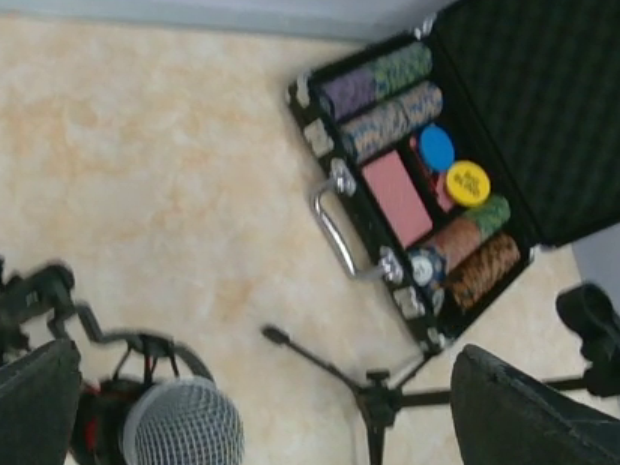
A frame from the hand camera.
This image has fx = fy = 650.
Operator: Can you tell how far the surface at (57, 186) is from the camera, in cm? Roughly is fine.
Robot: about 48 cm
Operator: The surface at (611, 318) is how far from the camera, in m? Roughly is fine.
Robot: about 0.41 m
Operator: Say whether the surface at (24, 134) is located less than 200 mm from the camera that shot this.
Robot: no
